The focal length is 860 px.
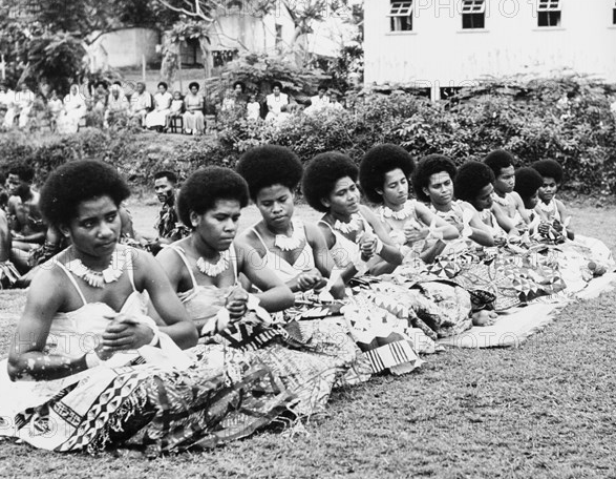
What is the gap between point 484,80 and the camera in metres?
21.6

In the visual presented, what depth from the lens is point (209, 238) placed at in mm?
5226

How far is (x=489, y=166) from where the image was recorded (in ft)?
31.5

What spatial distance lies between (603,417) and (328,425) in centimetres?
155

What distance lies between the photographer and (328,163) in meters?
6.91

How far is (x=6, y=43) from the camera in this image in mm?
28970

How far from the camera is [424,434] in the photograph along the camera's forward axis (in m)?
4.68

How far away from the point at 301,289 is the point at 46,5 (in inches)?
1036

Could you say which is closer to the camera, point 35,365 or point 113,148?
point 35,365

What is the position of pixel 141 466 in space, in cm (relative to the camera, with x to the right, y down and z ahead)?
(-82, 111, 424)

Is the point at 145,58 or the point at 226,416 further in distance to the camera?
the point at 145,58

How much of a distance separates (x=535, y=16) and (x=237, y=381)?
78.5ft

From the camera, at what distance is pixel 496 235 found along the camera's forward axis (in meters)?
8.95

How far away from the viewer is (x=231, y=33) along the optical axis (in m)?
32.2

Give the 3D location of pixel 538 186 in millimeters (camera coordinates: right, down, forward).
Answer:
(2768, -635, 10360)

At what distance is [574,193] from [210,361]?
1595 centimetres

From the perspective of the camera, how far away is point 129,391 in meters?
4.38

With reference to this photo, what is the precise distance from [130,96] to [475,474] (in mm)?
21827

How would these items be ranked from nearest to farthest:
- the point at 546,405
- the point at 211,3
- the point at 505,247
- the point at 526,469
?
the point at 526,469 < the point at 546,405 < the point at 505,247 < the point at 211,3

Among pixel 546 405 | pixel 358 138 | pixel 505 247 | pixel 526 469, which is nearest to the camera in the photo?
pixel 526 469

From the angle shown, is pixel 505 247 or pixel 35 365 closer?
pixel 35 365

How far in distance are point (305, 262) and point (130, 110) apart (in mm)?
17683

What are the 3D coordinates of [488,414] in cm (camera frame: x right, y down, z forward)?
(104, 101, 499)
